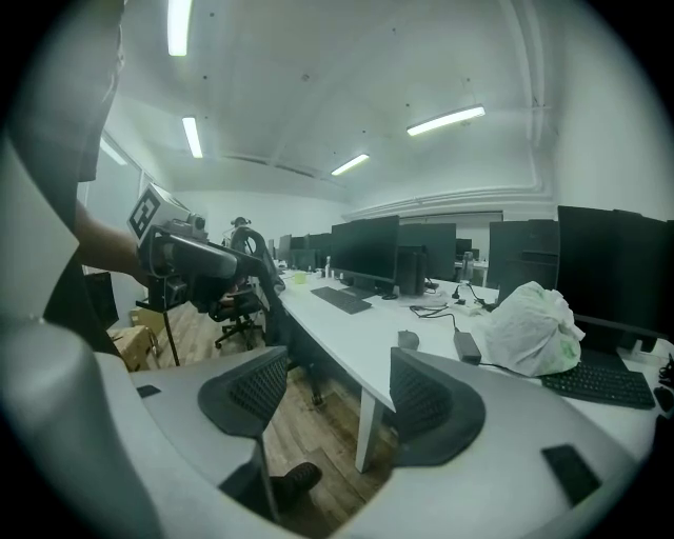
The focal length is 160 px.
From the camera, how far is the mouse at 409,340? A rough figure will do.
The depth is 43 centimetres.
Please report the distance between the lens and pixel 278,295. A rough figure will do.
About 93 centimetres from the camera.
